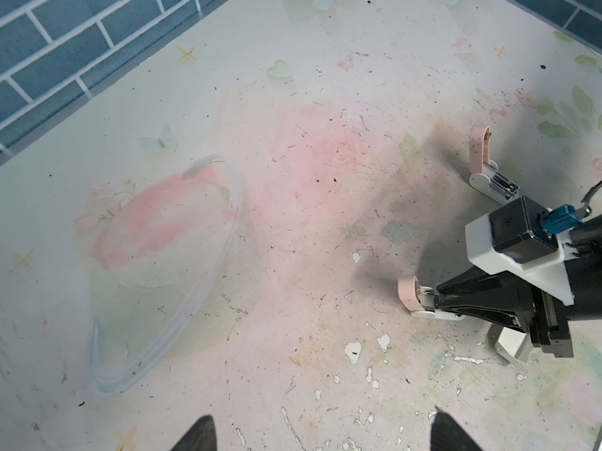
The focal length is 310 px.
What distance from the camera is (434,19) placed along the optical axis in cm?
52.5

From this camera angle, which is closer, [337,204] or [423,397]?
[423,397]

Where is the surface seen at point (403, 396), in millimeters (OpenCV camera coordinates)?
(107, 166, 302)

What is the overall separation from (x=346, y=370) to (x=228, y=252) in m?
0.179

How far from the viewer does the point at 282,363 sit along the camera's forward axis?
31.2cm

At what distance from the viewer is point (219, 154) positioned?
16.12 inches

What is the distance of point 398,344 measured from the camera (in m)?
0.321

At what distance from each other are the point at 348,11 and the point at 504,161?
334 mm

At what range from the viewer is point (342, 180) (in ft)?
1.308

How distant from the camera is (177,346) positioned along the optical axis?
318 mm

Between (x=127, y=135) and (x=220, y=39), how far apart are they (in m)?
0.194

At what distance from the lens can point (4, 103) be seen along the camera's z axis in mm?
403

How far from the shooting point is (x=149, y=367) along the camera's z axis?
310mm

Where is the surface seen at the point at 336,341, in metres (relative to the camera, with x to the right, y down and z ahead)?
(0.039, 0.117, 0.322)

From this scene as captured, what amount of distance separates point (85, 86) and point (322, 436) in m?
0.520

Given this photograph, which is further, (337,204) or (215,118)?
(215,118)

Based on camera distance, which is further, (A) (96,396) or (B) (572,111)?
(B) (572,111)

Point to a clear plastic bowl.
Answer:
(165,259)
